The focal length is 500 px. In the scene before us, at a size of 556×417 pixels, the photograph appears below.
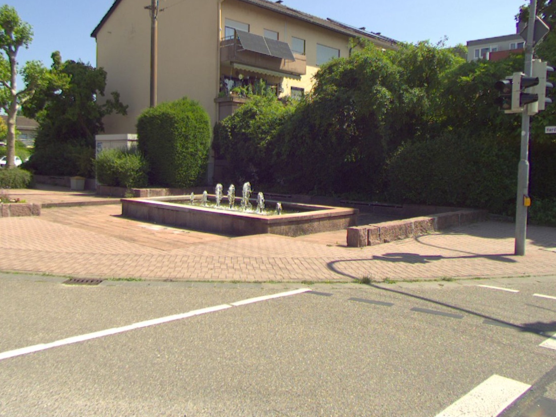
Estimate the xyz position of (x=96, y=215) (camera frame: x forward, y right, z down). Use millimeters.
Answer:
(14331, -5373, 211)

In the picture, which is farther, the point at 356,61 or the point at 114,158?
the point at 114,158

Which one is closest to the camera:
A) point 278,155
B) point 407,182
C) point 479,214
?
point 479,214

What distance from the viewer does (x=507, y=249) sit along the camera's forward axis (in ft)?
31.2

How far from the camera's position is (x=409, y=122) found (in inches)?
670

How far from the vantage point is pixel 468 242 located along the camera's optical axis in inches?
406

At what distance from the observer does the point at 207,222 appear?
481 inches

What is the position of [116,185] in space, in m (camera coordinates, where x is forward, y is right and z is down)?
(19.62, -6.55, -0.86)

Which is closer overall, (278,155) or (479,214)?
(479,214)

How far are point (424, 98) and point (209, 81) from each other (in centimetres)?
1183

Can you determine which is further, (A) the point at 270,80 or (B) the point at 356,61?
(A) the point at 270,80

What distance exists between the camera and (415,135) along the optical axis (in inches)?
670

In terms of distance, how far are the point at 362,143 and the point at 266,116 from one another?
12.7 feet

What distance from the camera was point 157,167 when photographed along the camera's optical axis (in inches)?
778

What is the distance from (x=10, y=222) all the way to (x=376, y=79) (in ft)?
35.4

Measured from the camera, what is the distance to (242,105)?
19.5 metres

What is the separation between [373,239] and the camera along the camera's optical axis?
380 inches

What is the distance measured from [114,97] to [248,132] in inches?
456

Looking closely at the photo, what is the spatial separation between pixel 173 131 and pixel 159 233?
843cm

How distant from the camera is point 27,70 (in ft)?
72.2

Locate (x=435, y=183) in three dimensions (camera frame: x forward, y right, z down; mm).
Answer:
(14411, 4324, -702)

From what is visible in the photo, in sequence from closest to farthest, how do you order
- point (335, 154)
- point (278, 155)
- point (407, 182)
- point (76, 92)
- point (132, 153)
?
1. point (407, 182)
2. point (335, 154)
3. point (278, 155)
4. point (132, 153)
5. point (76, 92)

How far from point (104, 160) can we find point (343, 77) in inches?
392
